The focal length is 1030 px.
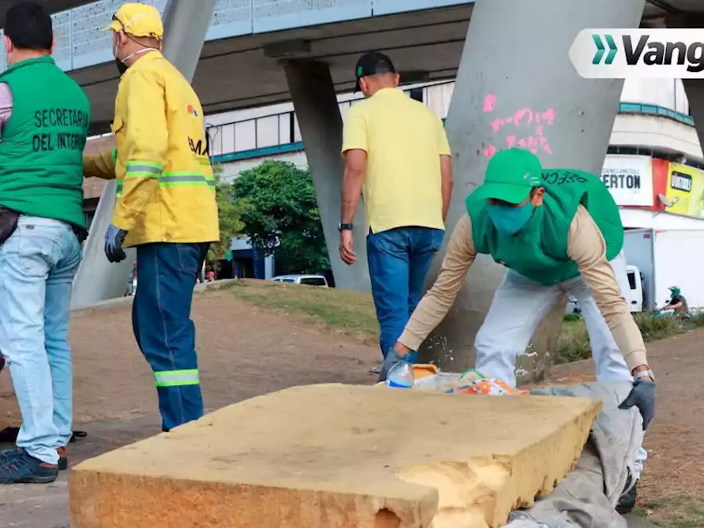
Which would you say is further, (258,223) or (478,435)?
(258,223)

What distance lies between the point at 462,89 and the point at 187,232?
247cm

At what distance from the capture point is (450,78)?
82.5 ft

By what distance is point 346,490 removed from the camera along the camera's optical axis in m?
2.34

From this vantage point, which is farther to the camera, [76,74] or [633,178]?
[633,178]

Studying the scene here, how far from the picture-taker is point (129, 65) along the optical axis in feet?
15.0

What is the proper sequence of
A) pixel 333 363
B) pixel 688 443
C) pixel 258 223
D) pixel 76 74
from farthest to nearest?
pixel 258 223 → pixel 76 74 → pixel 333 363 → pixel 688 443

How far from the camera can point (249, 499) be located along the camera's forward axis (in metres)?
2.42

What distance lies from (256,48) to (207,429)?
1835cm

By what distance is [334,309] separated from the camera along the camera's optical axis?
41.7ft

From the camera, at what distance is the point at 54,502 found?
3.81 metres

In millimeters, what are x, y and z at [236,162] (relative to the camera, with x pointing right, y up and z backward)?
(-5339, 4700, -47271)

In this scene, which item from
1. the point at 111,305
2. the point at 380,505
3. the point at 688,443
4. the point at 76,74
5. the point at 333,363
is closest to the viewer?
the point at 380,505

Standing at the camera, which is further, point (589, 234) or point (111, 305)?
point (111, 305)

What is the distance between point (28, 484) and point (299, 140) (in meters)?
41.6

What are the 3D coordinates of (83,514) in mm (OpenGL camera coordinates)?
(-692, -644, -2631)

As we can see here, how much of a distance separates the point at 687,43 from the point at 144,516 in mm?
15780

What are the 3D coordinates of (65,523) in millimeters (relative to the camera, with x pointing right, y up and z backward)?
(-963, -874, -3439)

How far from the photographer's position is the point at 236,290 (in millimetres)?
13245

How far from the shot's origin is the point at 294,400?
3.52 metres

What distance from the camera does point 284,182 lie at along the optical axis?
4040cm

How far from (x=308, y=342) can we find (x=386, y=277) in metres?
5.20

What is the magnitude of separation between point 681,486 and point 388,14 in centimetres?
1478
